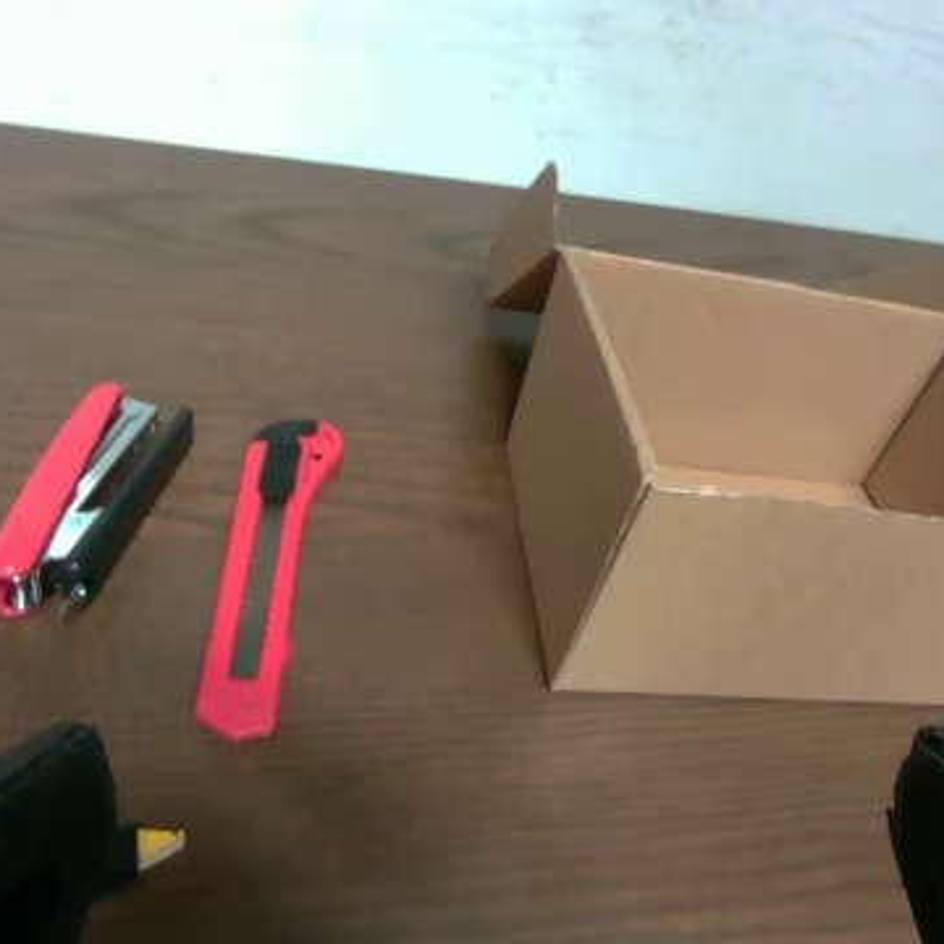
Hey, how wide's the red stapler at pixel (108,462) in cm? Just the number. Answer: 3.7
distance from camera to the red utility knife at pixel (295,449) in cm? Just the number. Answer: 34.1
Q: distance between the red utility knife at pixel (295,449) and the red stapler at pixel (108,462) in cm? Just the number. Answer: 7.0
